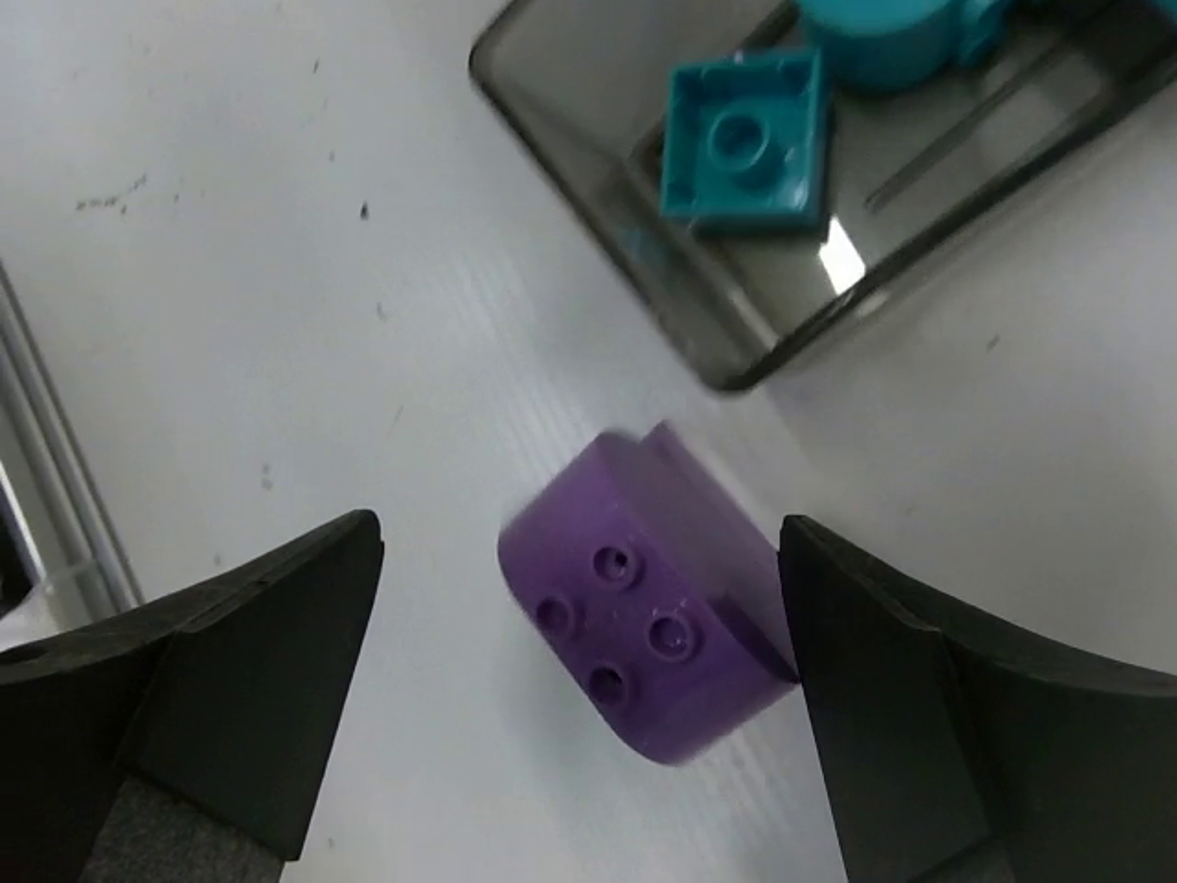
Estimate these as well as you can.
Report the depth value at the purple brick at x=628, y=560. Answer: 12.9 centimetres
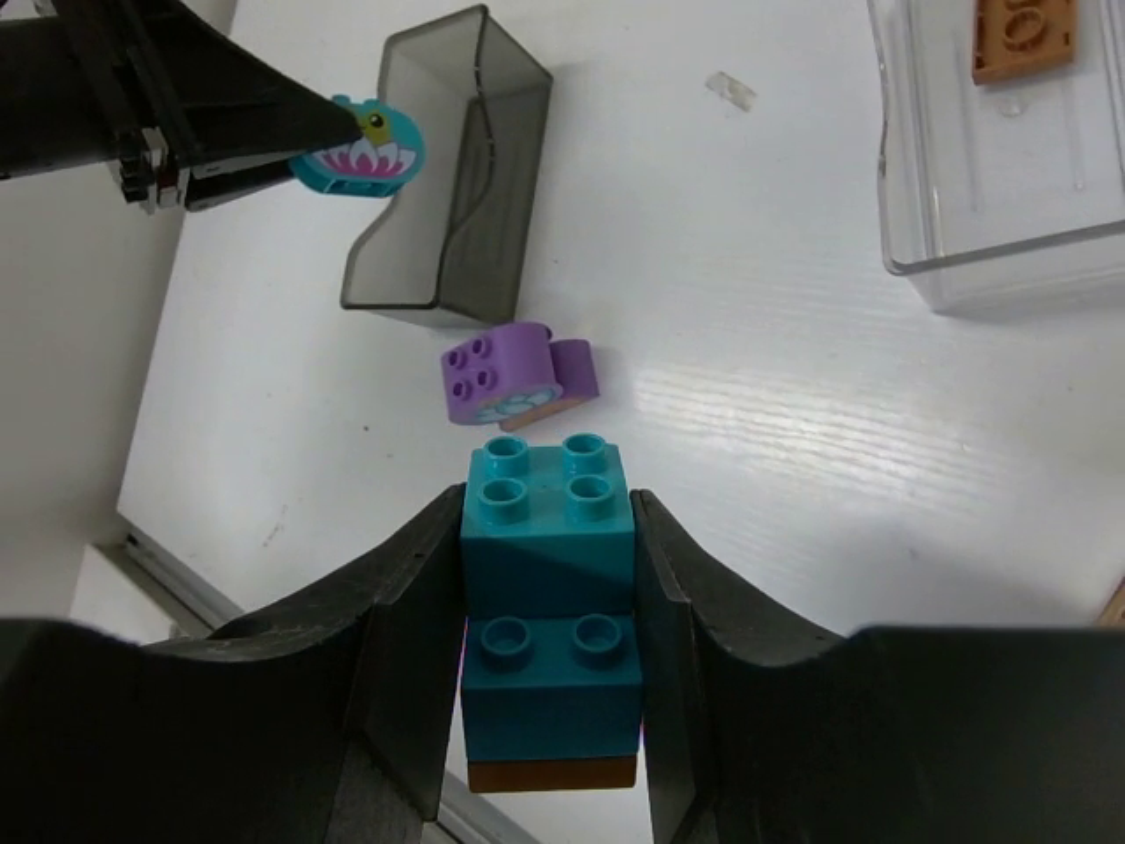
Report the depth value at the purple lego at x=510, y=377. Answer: 31.8 centimetres
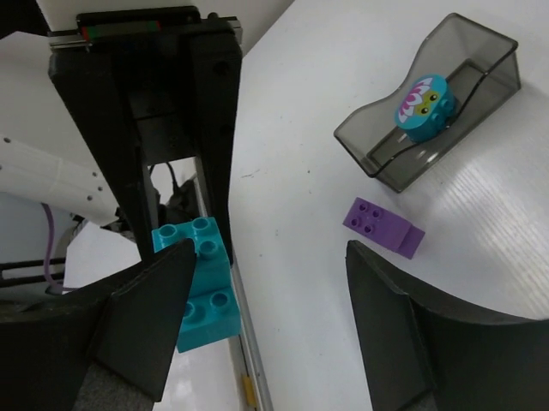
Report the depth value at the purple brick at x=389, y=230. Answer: 30.5 centimetres
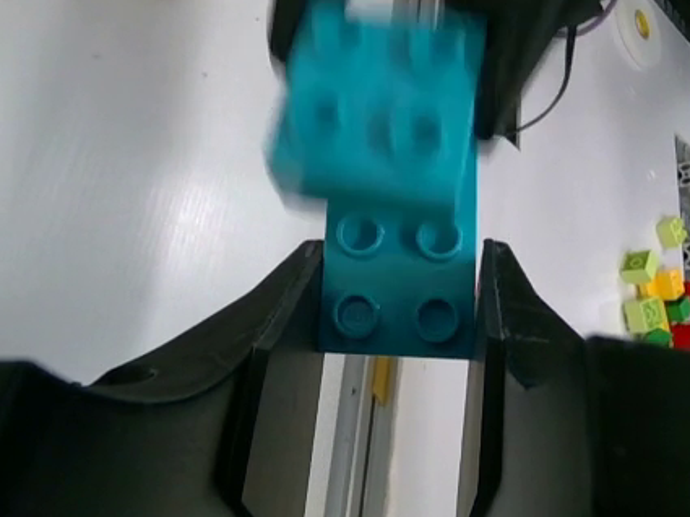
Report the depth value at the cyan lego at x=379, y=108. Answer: 10.6 centimetres
